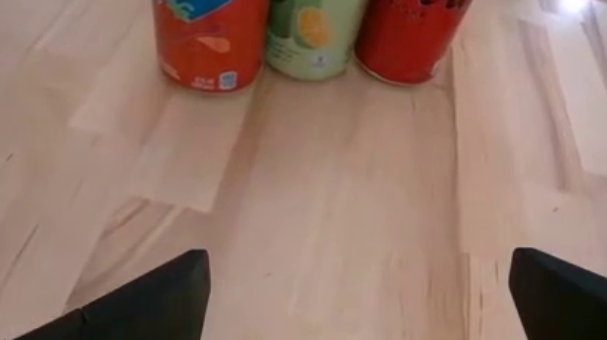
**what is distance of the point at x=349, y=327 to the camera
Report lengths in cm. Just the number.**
22.6

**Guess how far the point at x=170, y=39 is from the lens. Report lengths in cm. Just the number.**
27.4

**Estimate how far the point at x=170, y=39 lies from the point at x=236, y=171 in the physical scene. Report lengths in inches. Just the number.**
3.3

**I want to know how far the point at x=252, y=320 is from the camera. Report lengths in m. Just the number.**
0.220

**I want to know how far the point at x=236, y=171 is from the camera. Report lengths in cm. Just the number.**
27.2

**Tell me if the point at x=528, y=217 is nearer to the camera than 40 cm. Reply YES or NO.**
YES

